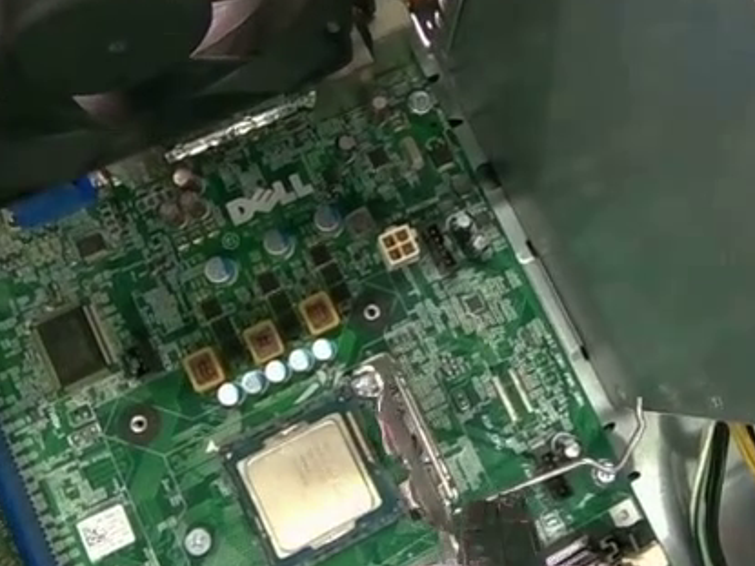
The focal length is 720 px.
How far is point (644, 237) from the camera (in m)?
0.163
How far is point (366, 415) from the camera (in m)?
0.215
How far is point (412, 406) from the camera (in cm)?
21.7
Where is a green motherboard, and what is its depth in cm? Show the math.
Location: (177, 341)
Opposite edges: (16, 469), (527, 276)
Size in the image = √((527 - 16)² + (469 - 276)²) = 546 px
Physical size ≈ 16.0 cm
Distance = focal length · physical size / size in the image = 720 · 16.0 / 546 = 21.1 cm
